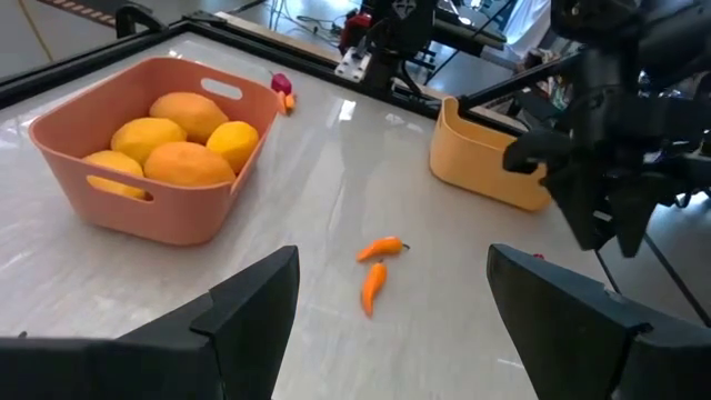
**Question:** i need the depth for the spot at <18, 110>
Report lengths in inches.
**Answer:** about 14.6 inches

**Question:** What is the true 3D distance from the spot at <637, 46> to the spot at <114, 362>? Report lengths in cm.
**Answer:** about 42.7 centimetres

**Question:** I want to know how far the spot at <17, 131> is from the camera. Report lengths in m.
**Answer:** about 0.347 metres

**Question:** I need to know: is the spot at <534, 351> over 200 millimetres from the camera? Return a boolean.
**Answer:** false

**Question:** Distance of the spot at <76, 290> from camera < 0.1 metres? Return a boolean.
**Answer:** false

